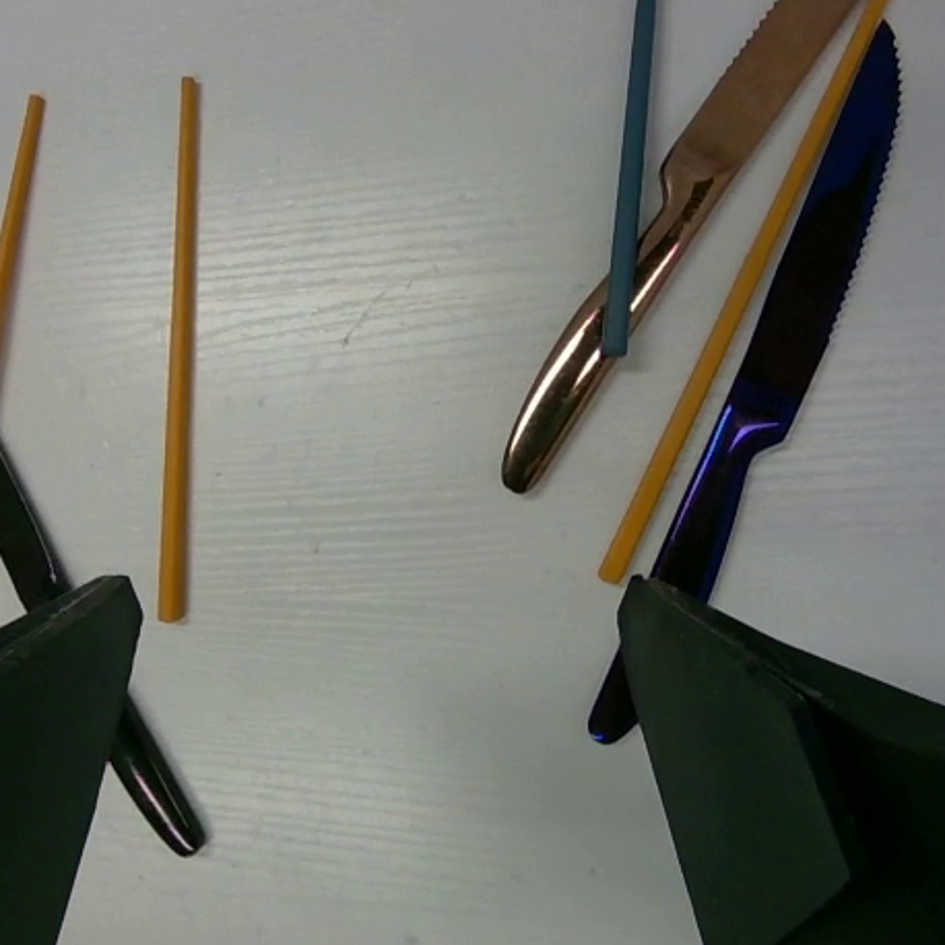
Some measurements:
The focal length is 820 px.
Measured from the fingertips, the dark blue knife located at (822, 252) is 17 centimetres away.
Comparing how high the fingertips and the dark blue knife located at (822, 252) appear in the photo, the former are lower.
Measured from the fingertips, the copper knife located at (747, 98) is 18 centimetres away.
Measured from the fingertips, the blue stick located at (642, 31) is 19 centimetres away.
